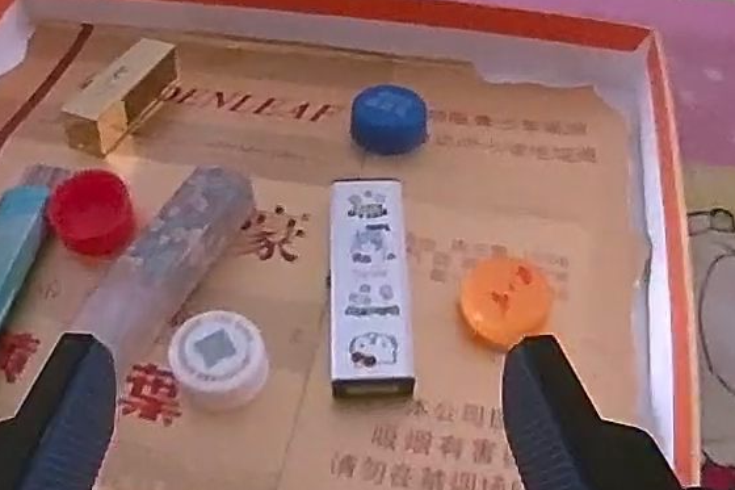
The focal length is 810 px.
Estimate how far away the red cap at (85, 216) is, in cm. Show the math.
True size ≈ 3.1 cm
Opposite edges: (51, 228), (131, 201)
Size in pixels = √((131 - 51)² + (228 - 201)²) = 84 px
Distance = focal length · true size / size in pixels = 810 · 3.1 / 84 = 29.9 cm
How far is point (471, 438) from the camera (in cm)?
22.6
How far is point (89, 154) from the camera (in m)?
0.312
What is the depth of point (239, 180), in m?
0.274
